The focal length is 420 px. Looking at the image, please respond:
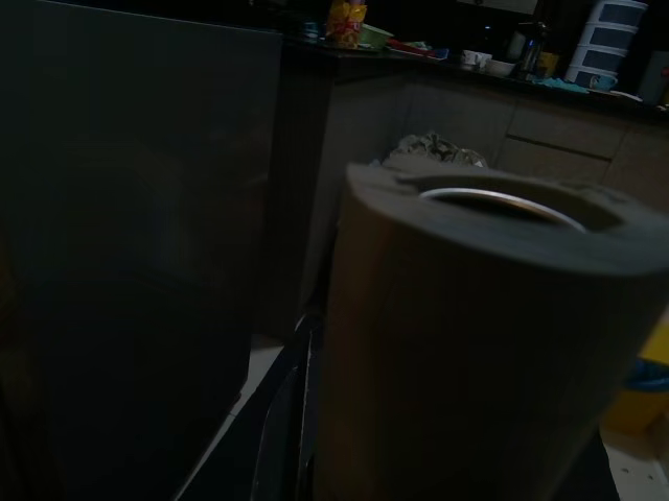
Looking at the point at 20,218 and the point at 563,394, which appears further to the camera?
the point at 20,218

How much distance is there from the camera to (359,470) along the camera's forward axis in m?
0.075

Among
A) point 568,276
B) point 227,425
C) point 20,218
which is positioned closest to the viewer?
point 568,276

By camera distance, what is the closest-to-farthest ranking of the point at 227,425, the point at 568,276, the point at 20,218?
the point at 568,276 → the point at 20,218 → the point at 227,425

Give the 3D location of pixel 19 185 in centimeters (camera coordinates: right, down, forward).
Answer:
(-23.8, -4.4, 32.1)

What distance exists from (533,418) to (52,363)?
18.33 inches

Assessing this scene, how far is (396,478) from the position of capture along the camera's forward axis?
0.232ft

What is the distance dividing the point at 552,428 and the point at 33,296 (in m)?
0.418

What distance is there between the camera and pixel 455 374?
2.42 inches

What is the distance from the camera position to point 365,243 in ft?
0.208

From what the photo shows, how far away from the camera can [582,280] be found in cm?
5.4

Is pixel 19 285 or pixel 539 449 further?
pixel 19 285

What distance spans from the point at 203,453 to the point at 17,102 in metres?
0.780

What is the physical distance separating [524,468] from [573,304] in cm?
3.0

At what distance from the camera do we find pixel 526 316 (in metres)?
0.056

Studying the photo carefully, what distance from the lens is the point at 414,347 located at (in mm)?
62

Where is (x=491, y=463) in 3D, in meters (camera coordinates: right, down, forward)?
(0.025, 0.035, 0.066)

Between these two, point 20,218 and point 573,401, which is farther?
point 20,218

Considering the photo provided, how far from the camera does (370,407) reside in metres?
0.069

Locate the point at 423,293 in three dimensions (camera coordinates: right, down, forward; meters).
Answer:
(0.013, 0.007, 0.059)

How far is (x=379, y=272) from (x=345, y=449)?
36 millimetres

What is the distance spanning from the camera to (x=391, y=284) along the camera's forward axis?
6.1 centimetres
